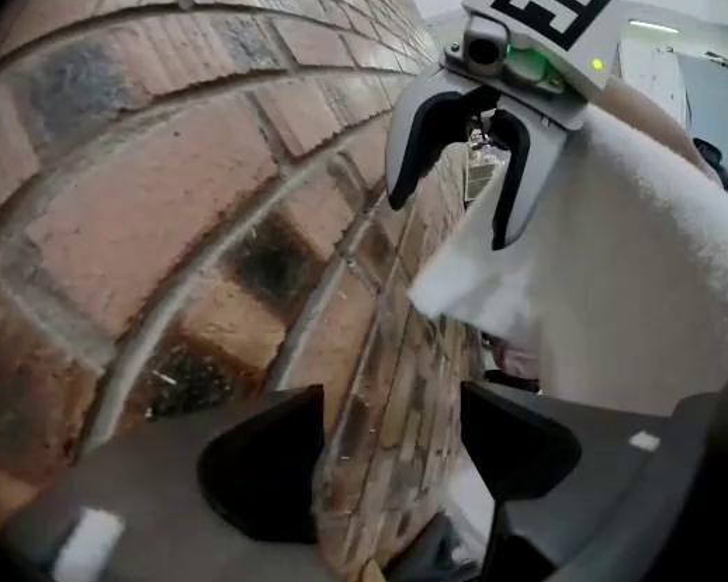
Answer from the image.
camera to the spot at pixel (530, 184) distance pls
It's 9.6cm away.
Checking: how far is the spot at pixel (231, 425) from my camera right now?
About 4.5cm.
Which one is deeper in the image, the spot at pixel (409, 179) or the spot at pixel (260, 408)?
The spot at pixel (409, 179).
